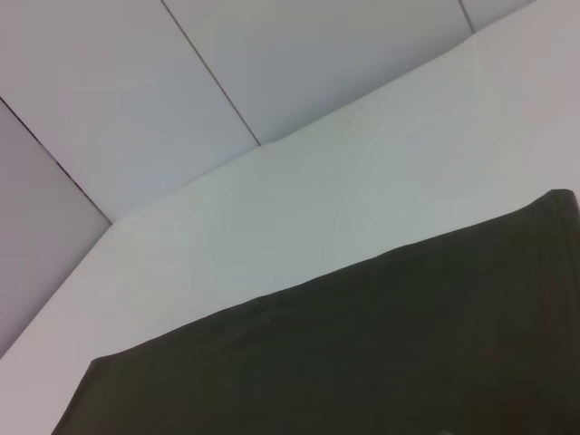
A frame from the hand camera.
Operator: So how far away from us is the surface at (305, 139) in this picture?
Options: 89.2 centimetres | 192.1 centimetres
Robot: 89.2 centimetres
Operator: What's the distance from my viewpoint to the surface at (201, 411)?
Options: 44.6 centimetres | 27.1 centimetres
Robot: 44.6 centimetres
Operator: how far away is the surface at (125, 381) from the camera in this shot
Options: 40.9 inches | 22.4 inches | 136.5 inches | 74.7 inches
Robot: 22.4 inches
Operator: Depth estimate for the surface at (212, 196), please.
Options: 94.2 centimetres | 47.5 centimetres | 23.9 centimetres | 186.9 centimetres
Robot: 94.2 centimetres
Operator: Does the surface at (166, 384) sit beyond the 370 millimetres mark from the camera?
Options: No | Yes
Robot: Yes
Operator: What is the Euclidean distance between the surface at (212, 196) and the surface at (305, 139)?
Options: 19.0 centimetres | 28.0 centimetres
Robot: 19.0 centimetres
